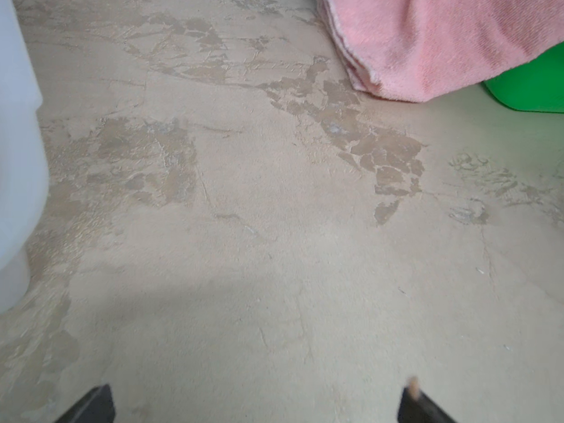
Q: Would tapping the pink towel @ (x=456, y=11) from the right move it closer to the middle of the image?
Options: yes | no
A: yes
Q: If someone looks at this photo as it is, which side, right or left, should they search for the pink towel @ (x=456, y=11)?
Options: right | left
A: right
